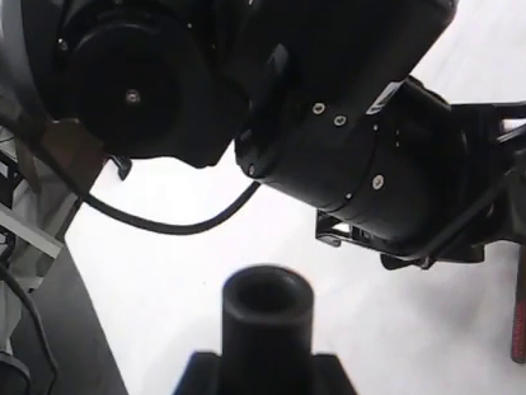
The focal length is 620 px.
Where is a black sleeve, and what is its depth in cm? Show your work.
Pixel: (266, 365)
Edges: (219, 392), (312, 392)
Size in the image = 312 − 219 = 93 px
True size ≈ 1.6 cm
Distance from the camera = focal length × true size / size in the image = 620 × 1.6 / 93 = 10.7 cm
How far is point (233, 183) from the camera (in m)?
0.569
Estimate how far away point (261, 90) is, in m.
0.217
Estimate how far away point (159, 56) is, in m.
0.202
